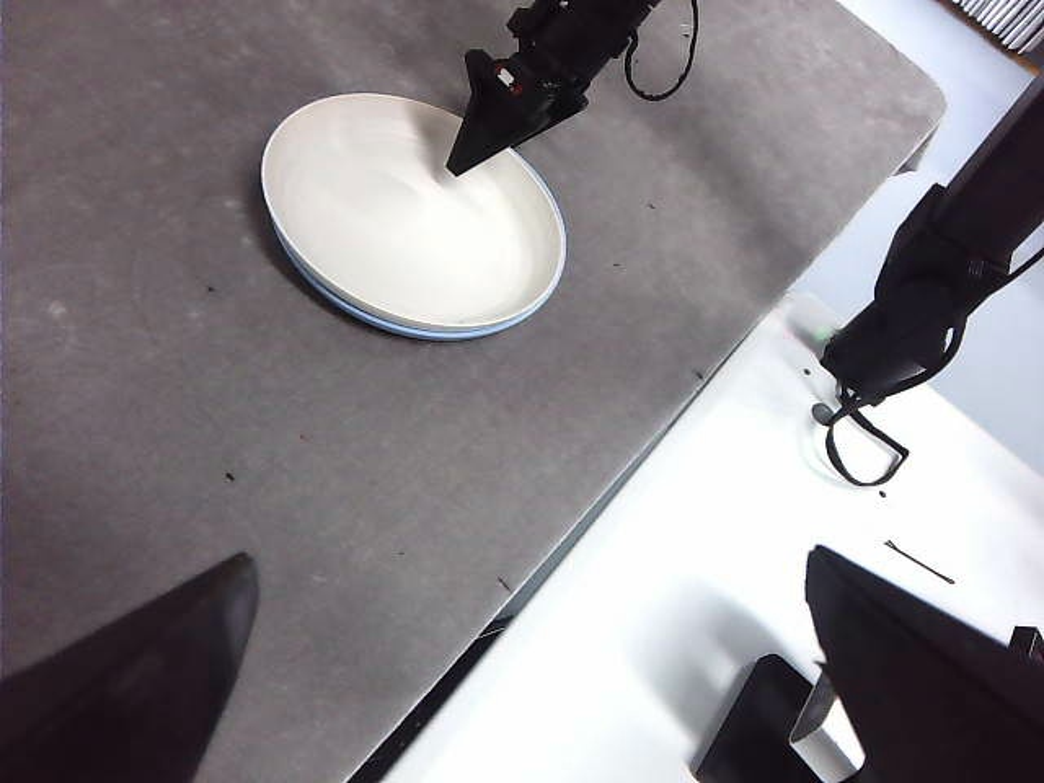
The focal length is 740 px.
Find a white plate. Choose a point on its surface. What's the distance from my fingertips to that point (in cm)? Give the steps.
Where the fingertips would meet: pixel (540, 570), depth: about 12.3 cm
White plate: pixel (436, 252), depth: about 50.9 cm
Forward = object depth - fingertip depth = 50.9 - 12.3 = 38.6 cm
Right of the fingertips: about -6.8 cm
Down from the fingertips: about -12.6 cm
Total distance = sqrt(forward^2 + right^2 + down^2) = sqrt(38.6^2 + (-6.8)^2 + (-12.6)^2) = 41.2 cm
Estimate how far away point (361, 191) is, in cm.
51.1
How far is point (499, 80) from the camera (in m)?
0.49
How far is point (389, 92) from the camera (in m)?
0.59
